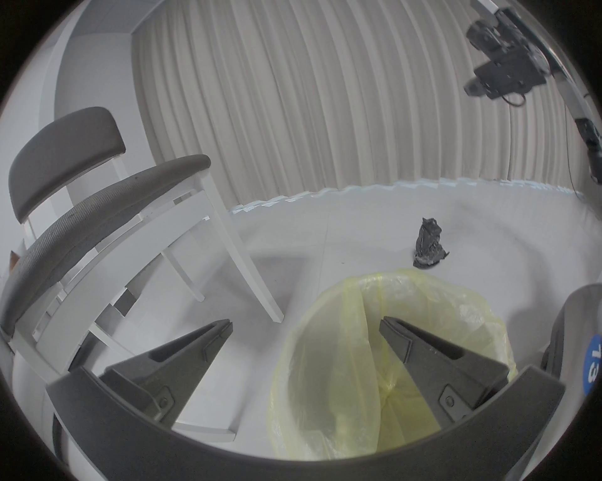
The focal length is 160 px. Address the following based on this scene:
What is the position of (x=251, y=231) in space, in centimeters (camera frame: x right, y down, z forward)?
(-31.2, -6.1, 100.6)

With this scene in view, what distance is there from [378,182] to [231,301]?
1.22 meters

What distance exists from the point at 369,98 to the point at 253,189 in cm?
116.0

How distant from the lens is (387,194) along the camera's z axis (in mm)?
980

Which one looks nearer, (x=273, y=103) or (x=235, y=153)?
(x=273, y=103)

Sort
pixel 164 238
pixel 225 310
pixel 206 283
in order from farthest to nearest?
pixel 206 283, pixel 225 310, pixel 164 238

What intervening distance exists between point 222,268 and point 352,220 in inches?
27.33

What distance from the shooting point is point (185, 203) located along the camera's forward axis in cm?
20.3

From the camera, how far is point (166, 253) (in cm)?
45.3

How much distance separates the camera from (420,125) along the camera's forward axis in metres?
0.79

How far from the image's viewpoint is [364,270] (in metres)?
0.52

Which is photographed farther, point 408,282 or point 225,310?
point 225,310

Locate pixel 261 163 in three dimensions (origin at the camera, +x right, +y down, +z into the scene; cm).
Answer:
(-32.5, -63.8, 124.4)

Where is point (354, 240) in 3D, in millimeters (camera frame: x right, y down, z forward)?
(227, -2, 668)

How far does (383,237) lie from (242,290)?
23.64 inches

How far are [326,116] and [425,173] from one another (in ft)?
2.69

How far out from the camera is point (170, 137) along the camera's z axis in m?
1.17

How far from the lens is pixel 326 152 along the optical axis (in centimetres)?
108.3

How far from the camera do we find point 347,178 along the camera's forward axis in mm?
1157

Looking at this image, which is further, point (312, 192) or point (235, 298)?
point (312, 192)

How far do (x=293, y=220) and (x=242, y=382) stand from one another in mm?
824

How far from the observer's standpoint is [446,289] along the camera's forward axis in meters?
0.16

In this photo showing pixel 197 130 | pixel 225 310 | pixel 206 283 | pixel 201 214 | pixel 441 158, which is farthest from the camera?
pixel 197 130
